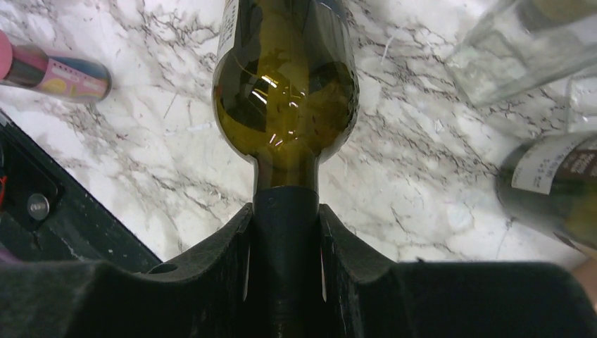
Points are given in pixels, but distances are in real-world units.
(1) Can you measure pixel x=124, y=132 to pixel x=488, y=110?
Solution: approx. 35.1 centimeters
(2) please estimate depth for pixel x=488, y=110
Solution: approx. 25.0 centimeters
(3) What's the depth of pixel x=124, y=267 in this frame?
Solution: approx. 33.2 centimeters
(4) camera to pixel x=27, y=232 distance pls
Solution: approx. 35.6 centimeters
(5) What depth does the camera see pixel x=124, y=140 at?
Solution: approx. 32.4 centimeters
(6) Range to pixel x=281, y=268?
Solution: approx. 10.9 centimeters
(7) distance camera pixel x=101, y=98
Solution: approx. 32.2 centimeters
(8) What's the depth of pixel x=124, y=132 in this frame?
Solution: approx. 32.3 centimeters
